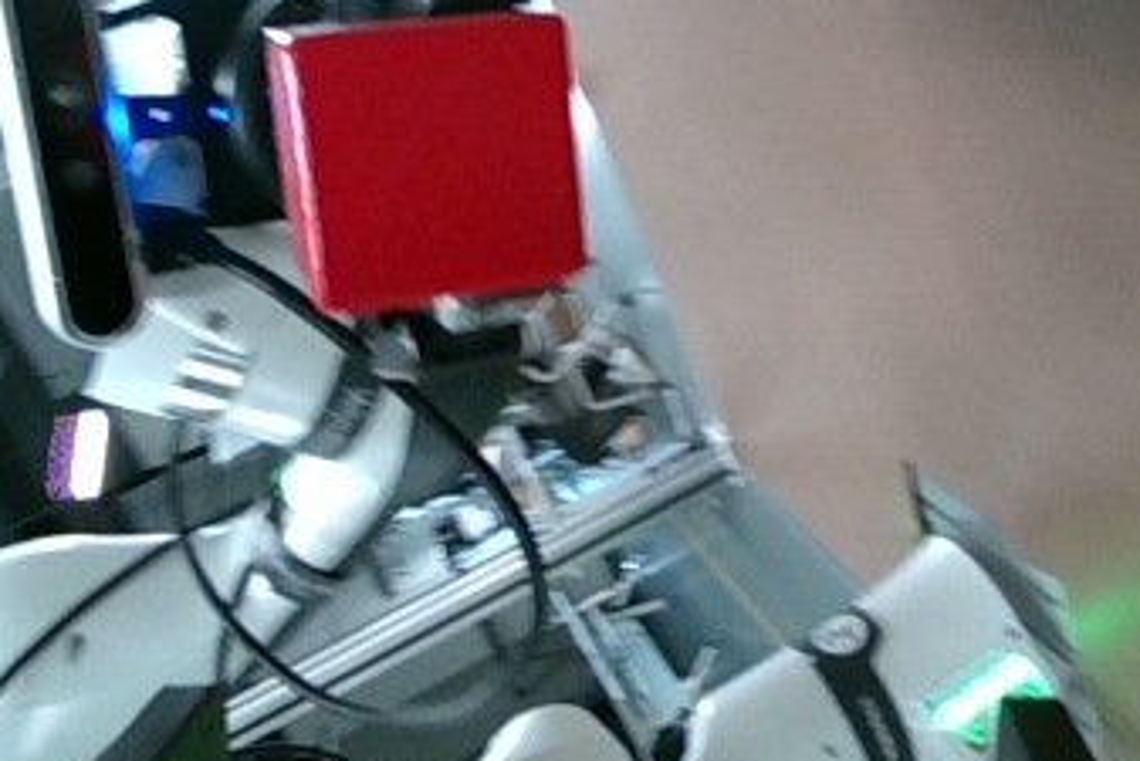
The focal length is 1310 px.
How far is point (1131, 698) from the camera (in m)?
0.811
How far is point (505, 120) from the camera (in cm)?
29.1
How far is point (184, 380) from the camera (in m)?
0.407
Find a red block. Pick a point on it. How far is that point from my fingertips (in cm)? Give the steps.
Where the fingertips would meet: pixel (625, 725), depth: about 16.4 cm
Red block: pixel (421, 126), depth: about 28.6 cm
Forward = object depth - fingertip depth = 28.6 - 16.4 = 12.2 cm
Right of the fingertips: about -5.3 cm
Down from the fingertips: about -8.6 cm
Total distance = sqrt(forward^2 + right^2 + down^2) = sqrt(12.2^2 + (-5.3)^2 + (-8.6)^2) = 15.8 cm
